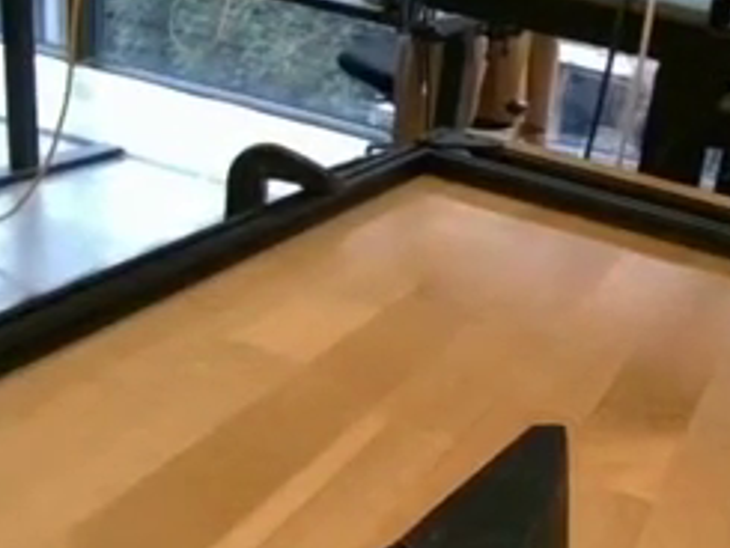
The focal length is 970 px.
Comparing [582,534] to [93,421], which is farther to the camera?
[93,421]

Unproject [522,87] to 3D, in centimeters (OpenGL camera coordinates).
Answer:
(37.5, 43.9, -225.9)

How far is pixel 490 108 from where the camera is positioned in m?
2.303

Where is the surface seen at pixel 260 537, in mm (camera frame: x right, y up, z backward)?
(-38, -100, -377)

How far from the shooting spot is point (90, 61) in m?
4.031

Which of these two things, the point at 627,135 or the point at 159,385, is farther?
the point at 627,135

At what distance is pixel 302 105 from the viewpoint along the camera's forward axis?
3.650 m

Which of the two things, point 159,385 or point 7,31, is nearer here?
point 159,385

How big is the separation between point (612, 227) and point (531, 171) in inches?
4.25

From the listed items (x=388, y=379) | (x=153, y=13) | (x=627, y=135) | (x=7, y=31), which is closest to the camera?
(x=388, y=379)

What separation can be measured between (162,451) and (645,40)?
766 mm

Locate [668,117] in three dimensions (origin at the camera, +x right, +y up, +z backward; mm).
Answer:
(335, 174, -1031)

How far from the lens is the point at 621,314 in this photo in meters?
0.606

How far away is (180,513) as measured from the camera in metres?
0.388

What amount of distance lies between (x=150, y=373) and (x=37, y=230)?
237.2 centimetres

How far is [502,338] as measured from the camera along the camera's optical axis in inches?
22.06

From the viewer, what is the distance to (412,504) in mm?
402

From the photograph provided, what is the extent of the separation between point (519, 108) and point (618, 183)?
1.501 metres

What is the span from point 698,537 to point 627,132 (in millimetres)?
743

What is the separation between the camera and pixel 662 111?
1.034m

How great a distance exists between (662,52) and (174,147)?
8.785 ft

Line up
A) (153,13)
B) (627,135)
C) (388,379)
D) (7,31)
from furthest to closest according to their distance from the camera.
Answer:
(153,13)
(7,31)
(627,135)
(388,379)

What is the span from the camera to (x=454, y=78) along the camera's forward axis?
7.395 ft
